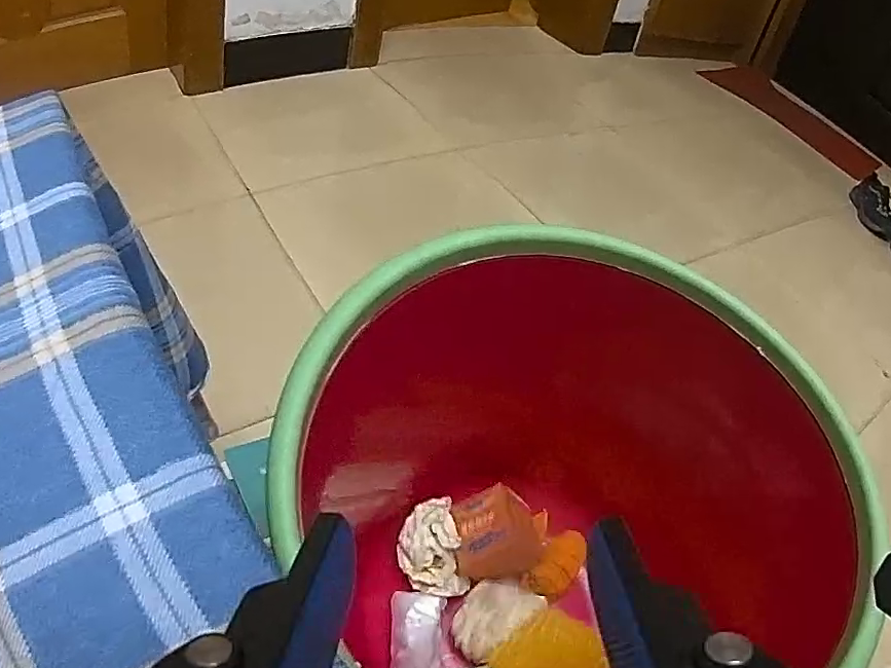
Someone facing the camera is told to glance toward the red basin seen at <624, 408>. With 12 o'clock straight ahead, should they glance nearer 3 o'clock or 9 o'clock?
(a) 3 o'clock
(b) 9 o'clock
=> b
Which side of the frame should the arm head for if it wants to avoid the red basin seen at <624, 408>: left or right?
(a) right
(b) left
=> b
